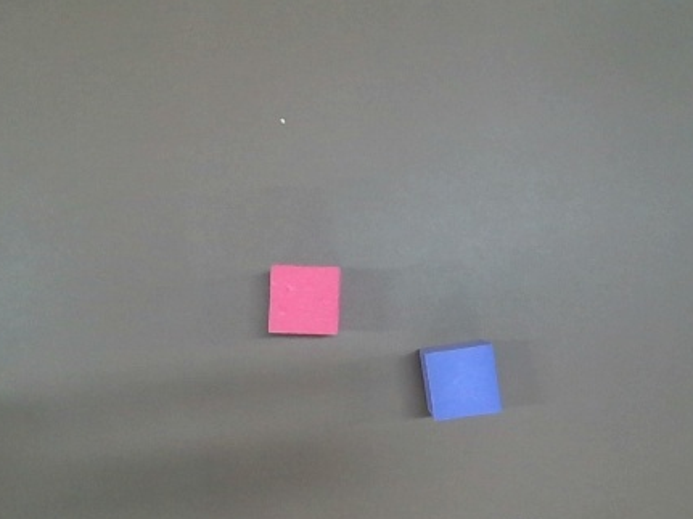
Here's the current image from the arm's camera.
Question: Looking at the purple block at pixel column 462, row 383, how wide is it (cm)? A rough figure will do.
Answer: 6 centimetres

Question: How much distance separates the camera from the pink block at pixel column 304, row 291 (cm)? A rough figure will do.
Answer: 54 centimetres

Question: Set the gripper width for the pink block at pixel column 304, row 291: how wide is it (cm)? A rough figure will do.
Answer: 6 centimetres

